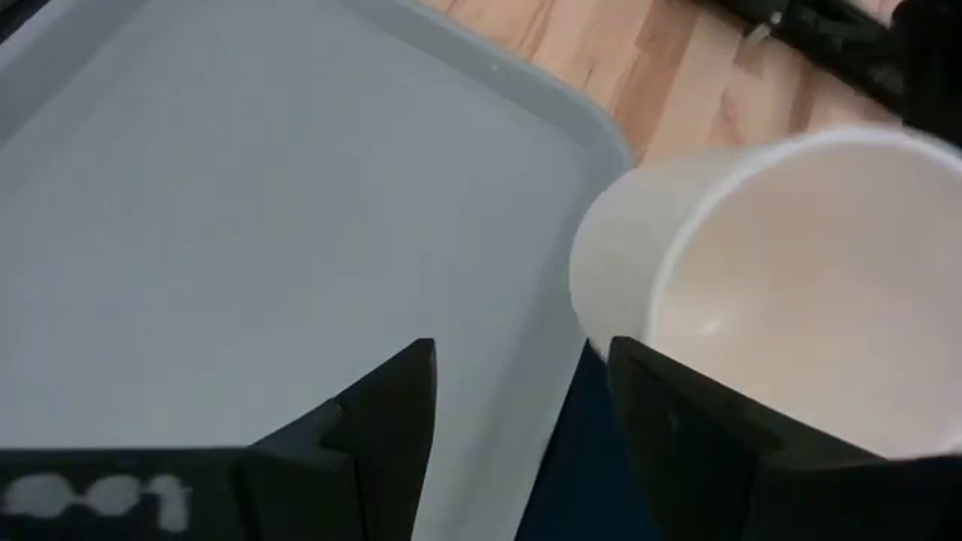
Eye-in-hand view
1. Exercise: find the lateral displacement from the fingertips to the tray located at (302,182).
Left by 11.6 centimeters
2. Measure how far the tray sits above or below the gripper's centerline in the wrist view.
Up by 1.0 centimeters
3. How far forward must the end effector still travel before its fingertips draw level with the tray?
18.8 centimeters
